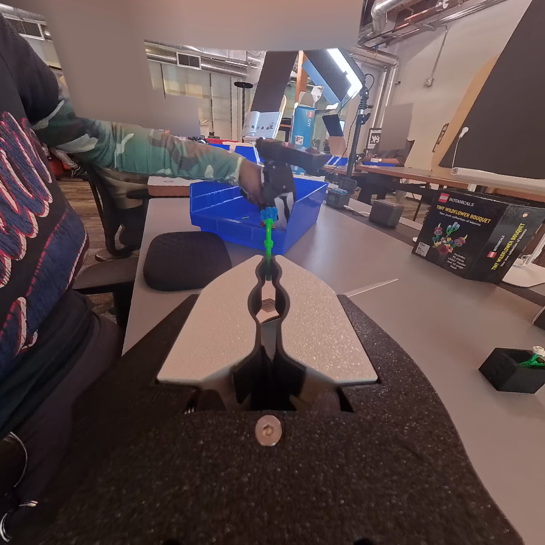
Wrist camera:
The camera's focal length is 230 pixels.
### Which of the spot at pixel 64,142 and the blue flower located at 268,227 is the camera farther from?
The spot at pixel 64,142

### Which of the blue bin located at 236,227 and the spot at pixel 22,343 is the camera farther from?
The blue bin located at 236,227

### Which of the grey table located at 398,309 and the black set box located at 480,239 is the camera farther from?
The black set box

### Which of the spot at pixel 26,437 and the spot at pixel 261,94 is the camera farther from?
The spot at pixel 261,94

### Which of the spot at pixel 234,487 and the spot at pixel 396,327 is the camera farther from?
The spot at pixel 396,327

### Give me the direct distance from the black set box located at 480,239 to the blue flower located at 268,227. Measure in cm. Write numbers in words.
Forty centimetres

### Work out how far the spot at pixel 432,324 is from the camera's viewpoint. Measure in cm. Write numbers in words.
Twenty-nine centimetres

